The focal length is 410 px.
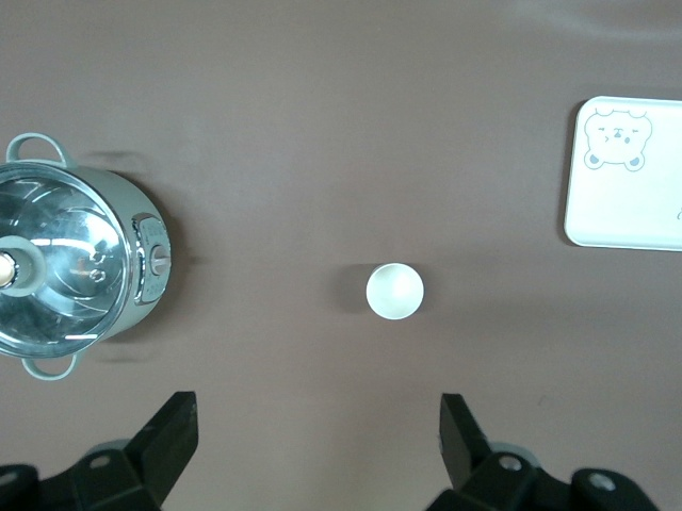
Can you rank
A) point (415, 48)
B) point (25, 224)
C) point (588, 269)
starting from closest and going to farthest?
point (25, 224) → point (415, 48) → point (588, 269)

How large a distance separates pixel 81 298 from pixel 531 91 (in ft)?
2.284

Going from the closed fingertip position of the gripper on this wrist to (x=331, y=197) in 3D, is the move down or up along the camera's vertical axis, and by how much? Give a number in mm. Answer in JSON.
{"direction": "up", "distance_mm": 157}

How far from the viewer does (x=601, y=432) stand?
0.673 m

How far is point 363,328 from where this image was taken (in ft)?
2.128

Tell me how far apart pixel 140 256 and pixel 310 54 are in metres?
0.370

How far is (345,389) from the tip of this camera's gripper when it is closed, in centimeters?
51.6

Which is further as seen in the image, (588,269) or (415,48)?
(588,269)

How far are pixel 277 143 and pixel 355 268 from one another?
0.728 ft

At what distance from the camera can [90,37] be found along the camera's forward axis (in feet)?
1.949

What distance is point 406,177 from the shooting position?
2.043ft

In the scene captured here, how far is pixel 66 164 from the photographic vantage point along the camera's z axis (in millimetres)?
509

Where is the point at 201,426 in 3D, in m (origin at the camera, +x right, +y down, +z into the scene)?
(-0.230, 0.269, 0.664)

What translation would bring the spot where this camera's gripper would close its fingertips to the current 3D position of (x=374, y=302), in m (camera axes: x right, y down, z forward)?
(0.051, -0.005, 0.391)

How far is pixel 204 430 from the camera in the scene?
2.182 ft

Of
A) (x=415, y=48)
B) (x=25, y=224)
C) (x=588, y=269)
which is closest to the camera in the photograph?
(x=25, y=224)

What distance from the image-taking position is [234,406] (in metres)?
0.661

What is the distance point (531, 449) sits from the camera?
0.675 metres

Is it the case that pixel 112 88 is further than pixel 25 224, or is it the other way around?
pixel 112 88

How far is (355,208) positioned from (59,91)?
469mm

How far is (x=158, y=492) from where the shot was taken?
4.89 inches

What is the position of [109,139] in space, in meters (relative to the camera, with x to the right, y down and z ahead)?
(-0.351, -0.179, 0.611)

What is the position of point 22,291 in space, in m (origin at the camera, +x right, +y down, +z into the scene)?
(-0.371, 0.036, 0.472)

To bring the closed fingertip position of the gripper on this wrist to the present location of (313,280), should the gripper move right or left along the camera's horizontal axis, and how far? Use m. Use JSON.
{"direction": "left", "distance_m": 0.037}

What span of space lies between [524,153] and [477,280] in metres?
0.204

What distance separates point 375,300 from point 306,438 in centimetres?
27.9
